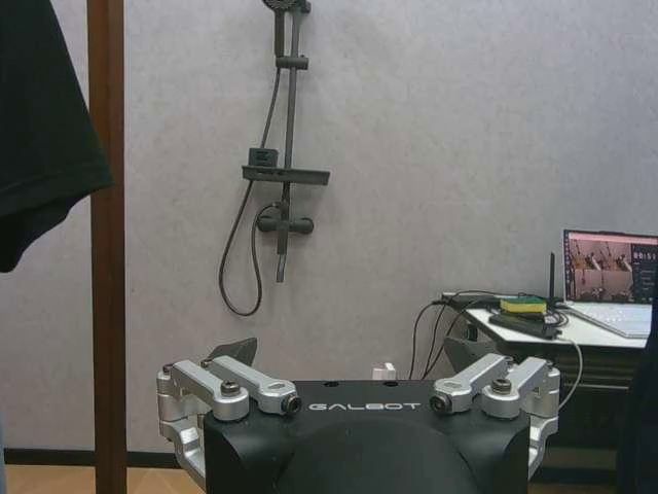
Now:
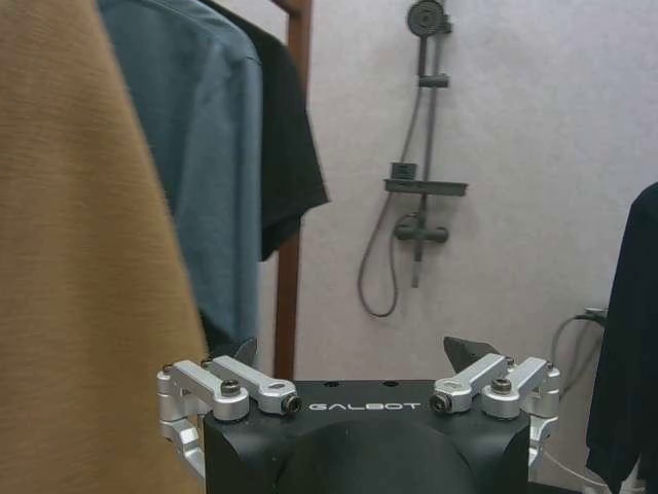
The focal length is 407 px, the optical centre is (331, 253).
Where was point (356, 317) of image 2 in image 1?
[218, 318]
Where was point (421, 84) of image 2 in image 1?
[279, 65]
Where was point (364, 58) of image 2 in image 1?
[216, 30]
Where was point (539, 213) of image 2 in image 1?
[399, 203]
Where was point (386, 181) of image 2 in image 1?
[244, 168]
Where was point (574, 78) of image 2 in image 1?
[426, 71]
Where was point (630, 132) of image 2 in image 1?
[475, 126]
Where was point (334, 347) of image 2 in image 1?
[195, 353]
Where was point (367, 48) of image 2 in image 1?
[220, 19]
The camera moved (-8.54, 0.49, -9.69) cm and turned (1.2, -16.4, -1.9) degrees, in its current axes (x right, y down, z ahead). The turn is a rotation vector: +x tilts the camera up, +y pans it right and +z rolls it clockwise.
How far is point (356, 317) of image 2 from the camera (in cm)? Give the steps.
In image 1: (218, 318)
Lens distortion: small
Corrected for the turn = (218, 318) rotated by (-1.2, 16.4, 1.9) degrees = (335, 322)
Shift in x = 335 - 356 = -21 px
Pixels from centre = 335 - 331 = 4 px
Depth = (focal length × move right - pixels from centre × move ahead) / shift = (407 × (-8.54) - 4 × (-9.69)) / (-21) = (-3475.78 - (-38.76)) / (-21) = -3437.02 / (-21) = 163.7 cm
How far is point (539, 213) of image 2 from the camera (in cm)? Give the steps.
In image 1: (399, 203)
Lens distortion: small
Corrected for the turn = (399, 203) rotated by (-1.2, 16.4, 1.9) degrees = (530, 212)
Shift in x = 530 - 539 = -9 px, too small to triangulate
Depth ≈ 141.3 cm
